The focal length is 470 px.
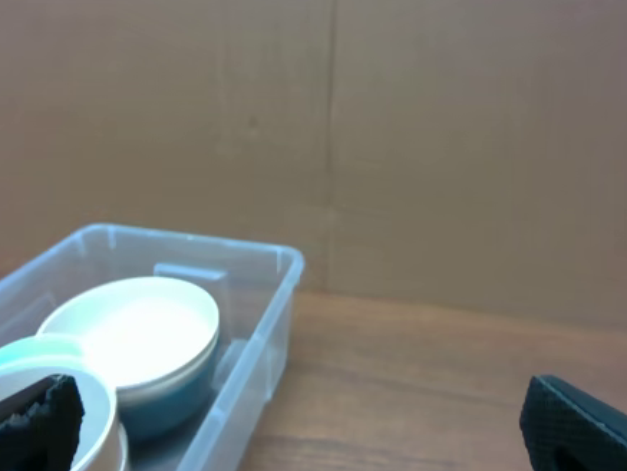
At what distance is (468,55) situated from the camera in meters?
0.511

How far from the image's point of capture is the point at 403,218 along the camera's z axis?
609 millimetres

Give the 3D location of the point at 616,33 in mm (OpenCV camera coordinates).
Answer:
(305, -203, 475)

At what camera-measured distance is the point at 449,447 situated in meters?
0.443

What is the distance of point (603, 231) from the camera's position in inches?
22.14

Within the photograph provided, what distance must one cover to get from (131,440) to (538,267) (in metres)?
0.508

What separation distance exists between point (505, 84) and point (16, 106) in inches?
25.95

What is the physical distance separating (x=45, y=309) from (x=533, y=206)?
567mm

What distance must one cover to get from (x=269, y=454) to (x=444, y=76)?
0.435m

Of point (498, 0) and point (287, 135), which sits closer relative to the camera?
point (498, 0)

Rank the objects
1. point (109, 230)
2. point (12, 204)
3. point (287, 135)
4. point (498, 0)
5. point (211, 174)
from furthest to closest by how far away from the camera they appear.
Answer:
point (12, 204)
point (211, 174)
point (287, 135)
point (109, 230)
point (498, 0)

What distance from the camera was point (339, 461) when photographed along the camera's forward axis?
425 millimetres

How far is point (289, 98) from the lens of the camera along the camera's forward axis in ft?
1.873

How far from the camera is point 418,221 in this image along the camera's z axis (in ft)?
1.987

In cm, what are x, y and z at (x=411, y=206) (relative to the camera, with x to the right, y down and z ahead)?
(12.4, -3.8, 59.9)

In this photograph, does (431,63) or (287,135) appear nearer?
(431,63)

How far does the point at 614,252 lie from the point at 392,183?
0.912ft

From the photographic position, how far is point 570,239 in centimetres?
57.5

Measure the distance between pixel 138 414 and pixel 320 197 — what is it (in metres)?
0.345

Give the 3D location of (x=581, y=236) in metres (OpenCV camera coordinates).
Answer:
(0.323, 0.001, 0.571)

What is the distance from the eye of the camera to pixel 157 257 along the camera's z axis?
54.2 cm

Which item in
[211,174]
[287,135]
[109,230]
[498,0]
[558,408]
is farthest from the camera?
[211,174]

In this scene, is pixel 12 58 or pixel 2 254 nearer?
pixel 12 58
